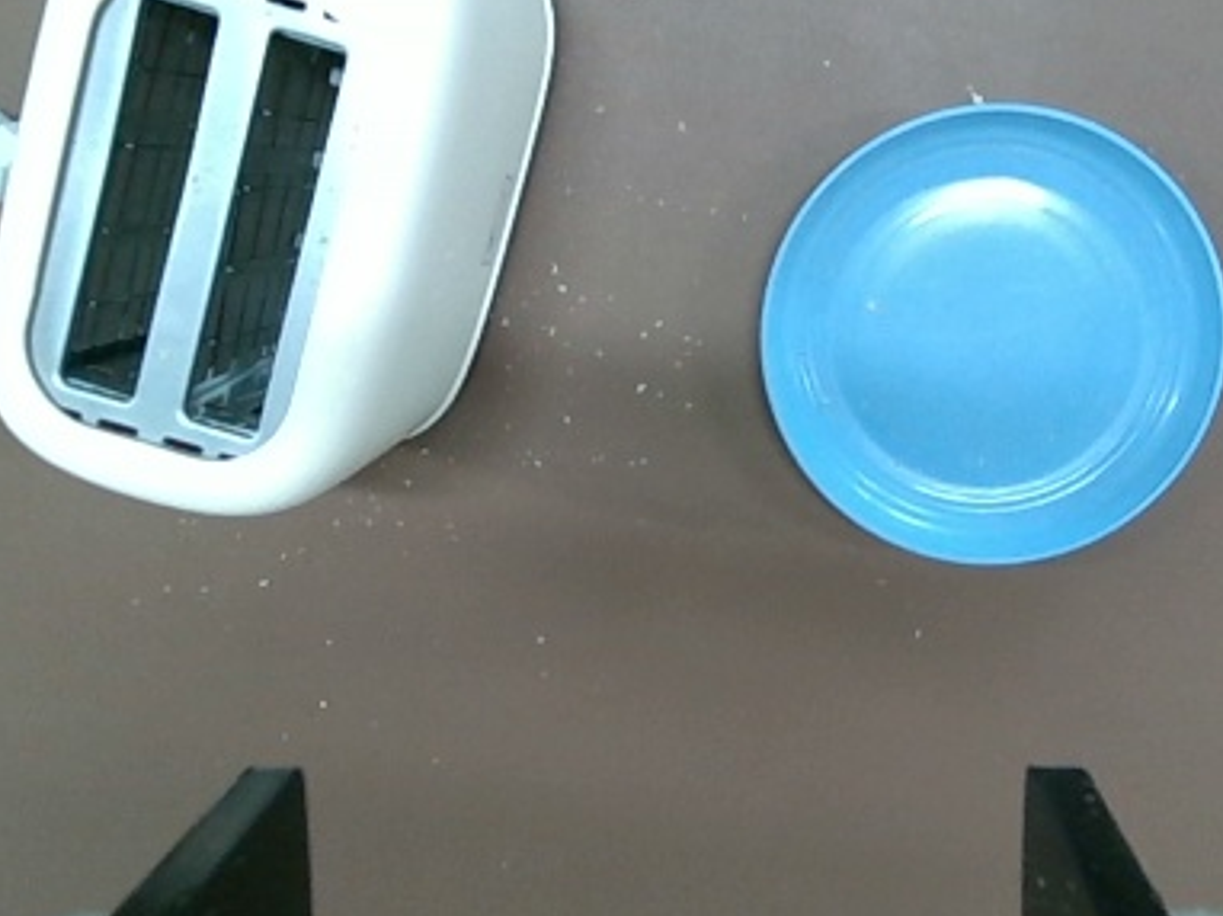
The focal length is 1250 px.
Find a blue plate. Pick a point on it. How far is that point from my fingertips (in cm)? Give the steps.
Where the fingertips would meet: at (669, 797), depth: about 16.4 cm
Blue plate: at (997, 299), depth: about 54.3 cm
Ahead = object depth - fingertip depth = 54.3 - 16.4 = 37.9 cm
Right of the fingertips: about 11.9 cm
Down from the fingertips: about -7.5 cm
Straight-line distance = sqrt(ahead^2 + right^2 + down^2) = sqrt(37.9^2 + 11.9^2 + (-7.5)^2) = 40.4 cm
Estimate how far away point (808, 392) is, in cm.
54.5
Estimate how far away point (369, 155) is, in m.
0.38
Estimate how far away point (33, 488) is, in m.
0.57
